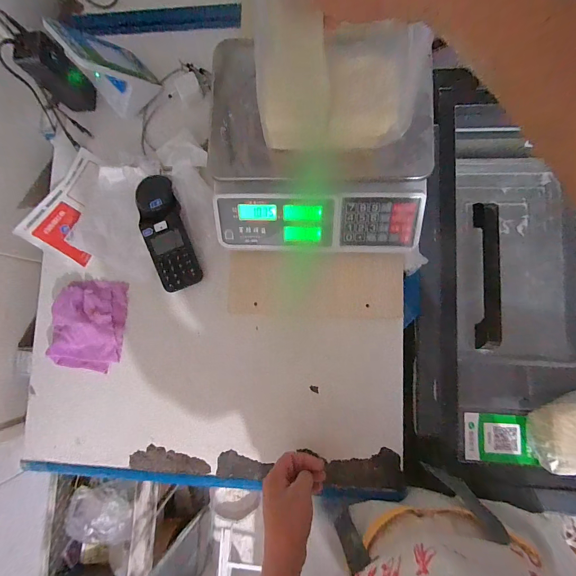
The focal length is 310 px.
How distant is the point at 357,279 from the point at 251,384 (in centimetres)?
25.9

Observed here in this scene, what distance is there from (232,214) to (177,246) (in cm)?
13.2

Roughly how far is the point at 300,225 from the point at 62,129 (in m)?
0.530

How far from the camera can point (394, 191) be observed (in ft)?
1.520

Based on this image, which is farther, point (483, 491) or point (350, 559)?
point (483, 491)

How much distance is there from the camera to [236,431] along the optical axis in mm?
543

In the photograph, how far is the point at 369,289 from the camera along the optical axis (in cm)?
52.8

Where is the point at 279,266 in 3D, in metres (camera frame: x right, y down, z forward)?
(-0.015, -0.036, 0.532)

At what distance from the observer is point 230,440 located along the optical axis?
54.4 cm

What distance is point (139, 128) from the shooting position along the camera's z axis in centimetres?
61.5

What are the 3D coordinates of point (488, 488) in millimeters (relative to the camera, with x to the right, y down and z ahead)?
(342, 342, 532)

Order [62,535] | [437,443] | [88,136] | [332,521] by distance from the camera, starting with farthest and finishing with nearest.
[62,535]
[88,136]
[437,443]
[332,521]

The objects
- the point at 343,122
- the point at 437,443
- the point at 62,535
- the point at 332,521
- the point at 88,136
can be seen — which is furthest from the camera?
the point at 62,535

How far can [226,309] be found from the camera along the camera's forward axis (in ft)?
1.824

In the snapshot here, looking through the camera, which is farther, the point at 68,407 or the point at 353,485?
the point at 68,407

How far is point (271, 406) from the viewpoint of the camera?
54.5cm

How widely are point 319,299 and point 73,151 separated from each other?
573mm

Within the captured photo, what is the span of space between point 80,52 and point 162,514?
4.846 feet

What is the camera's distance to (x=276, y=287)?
541mm

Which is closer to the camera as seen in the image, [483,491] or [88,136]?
[483,491]

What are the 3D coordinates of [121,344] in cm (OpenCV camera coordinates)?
(-30.6, 10.4, 57.4)

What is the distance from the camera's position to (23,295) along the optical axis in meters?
0.666

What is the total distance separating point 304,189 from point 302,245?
0.292ft
